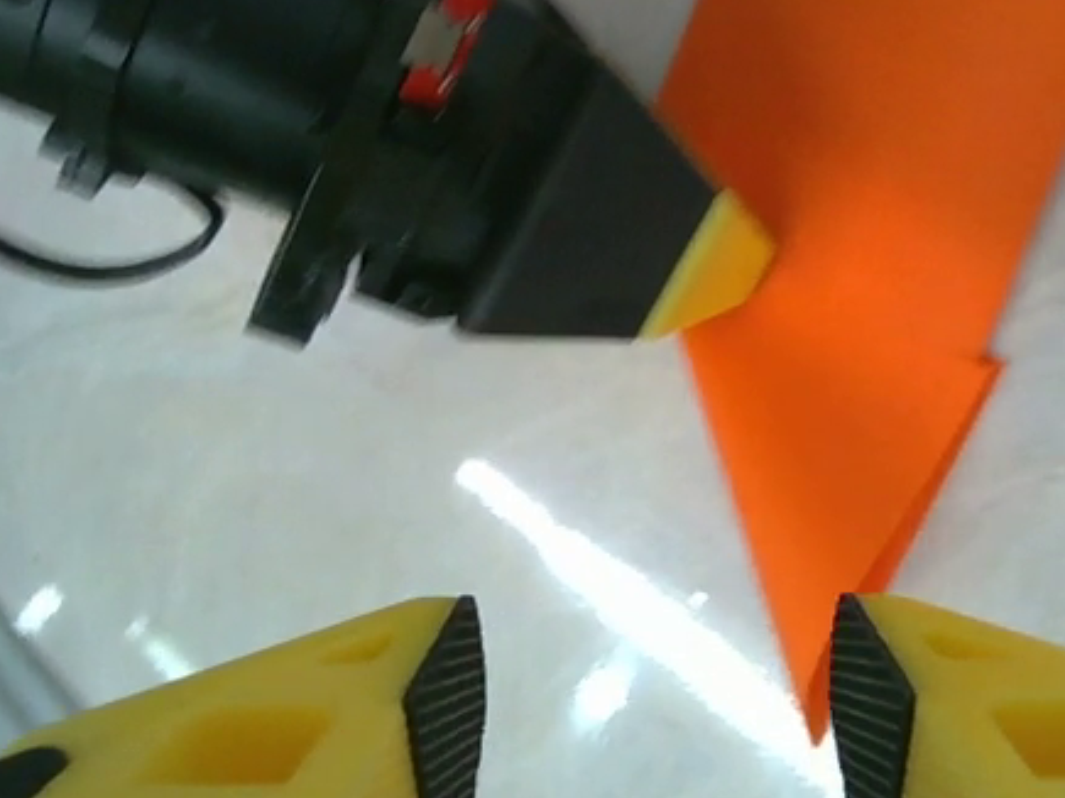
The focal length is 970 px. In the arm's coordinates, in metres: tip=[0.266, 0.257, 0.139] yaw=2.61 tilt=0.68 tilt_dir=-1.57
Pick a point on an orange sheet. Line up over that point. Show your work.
Orange sheet: at (911, 3)
Going straight down, the gripper lands at: (879, 501)
Gap right in the image ≈ 0.013 m
Gap up in the image ≈ 0.111 m
Image right, in the arm's axes = (cos(yaw), sin(yaw)) = (cos(2.61), sin(2.61)) = (-0.862, 0.507)
Image up, in the arm's axes = (-sin(yaw), cos(yaw)) = (-0.507, -0.862)
Move = gap right * image right + gap up * image up = 0.013 * (-0.862, 0.507) + 0.111 * (-0.507, -0.862) = (-0.067, -0.089) m
Target = tip + move = (0.266, 0.257) + (-0.067, -0.089) = (0.199, 0.168) m
Length of the move = sqrt((-0.067)^2 + (-0.089)^2) = 0.111 m
Lined up before the move (within 0.02 m)? 0.111 >= 0.02, so no
